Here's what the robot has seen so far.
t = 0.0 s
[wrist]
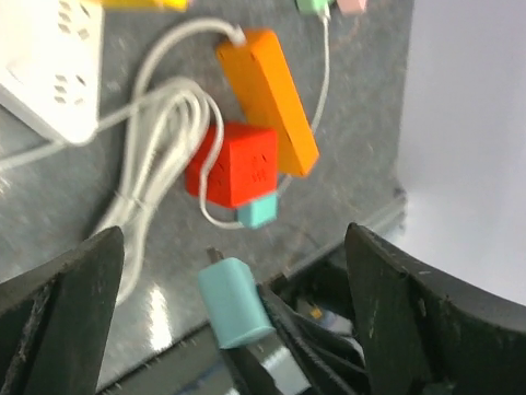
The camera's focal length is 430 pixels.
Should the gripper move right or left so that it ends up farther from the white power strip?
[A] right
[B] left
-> A
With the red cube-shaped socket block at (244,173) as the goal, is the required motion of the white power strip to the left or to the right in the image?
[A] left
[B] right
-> B
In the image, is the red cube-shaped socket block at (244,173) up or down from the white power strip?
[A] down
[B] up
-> A
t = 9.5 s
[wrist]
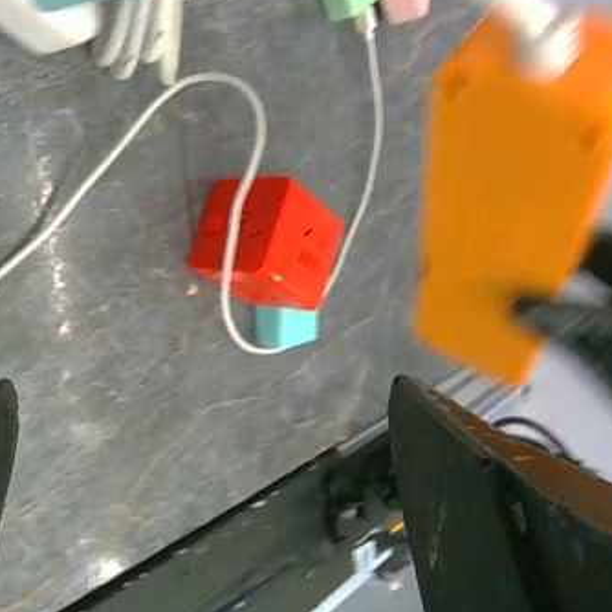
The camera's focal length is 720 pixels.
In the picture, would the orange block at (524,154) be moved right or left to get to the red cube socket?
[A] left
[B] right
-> A
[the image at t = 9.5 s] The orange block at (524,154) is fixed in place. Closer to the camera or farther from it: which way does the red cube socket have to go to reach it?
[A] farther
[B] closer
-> B
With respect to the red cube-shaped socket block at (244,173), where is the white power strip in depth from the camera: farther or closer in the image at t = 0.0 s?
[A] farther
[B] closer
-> B
